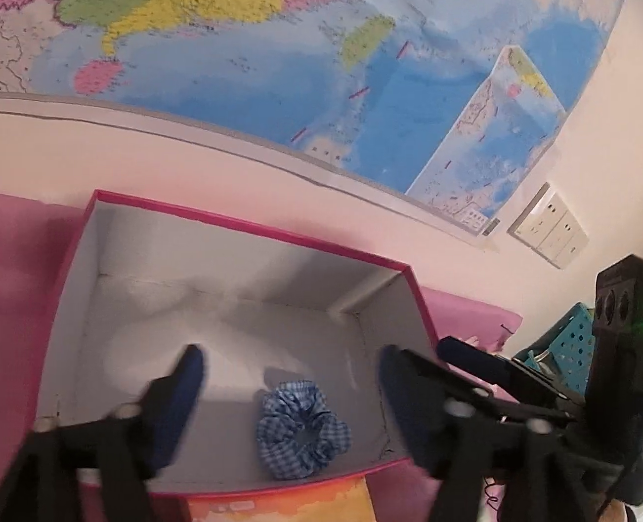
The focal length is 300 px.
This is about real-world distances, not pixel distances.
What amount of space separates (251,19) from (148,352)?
0.251 metres

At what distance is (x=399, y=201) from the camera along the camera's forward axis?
27.8 cm

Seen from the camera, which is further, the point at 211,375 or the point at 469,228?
the point at 469,228

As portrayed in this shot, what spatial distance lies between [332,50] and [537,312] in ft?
2.207

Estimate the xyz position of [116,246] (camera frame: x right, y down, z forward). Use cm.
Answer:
(-15.5, -1.2, 19.4)

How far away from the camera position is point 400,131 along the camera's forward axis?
0.224 metres

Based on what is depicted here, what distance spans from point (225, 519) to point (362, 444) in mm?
161

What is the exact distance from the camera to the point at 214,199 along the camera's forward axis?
0.238m

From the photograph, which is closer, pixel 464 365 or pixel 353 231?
pixel 464 365

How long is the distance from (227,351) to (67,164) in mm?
212

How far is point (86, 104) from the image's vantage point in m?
0.148

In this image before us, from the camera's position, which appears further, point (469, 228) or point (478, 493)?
point (469, 228)

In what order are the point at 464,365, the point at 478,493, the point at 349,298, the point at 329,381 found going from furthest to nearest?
the point at 349,298
the point at 329,381
the point at 464,365
the point at 478,493

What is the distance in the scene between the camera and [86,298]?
0.576 ft

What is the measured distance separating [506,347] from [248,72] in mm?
805

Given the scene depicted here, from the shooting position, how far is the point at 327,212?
0.271 m

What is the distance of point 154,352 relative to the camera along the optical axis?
8.04 inches

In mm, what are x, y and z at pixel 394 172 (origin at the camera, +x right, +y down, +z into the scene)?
(65, -77, 253)

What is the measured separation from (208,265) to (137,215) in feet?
0.240

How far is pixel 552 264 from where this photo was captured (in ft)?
1.397

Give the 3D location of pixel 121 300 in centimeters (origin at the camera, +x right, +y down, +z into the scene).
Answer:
(-16.4, 3.1, 21.1)

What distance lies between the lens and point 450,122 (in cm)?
22.3

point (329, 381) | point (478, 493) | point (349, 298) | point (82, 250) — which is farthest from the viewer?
point (349, 298)
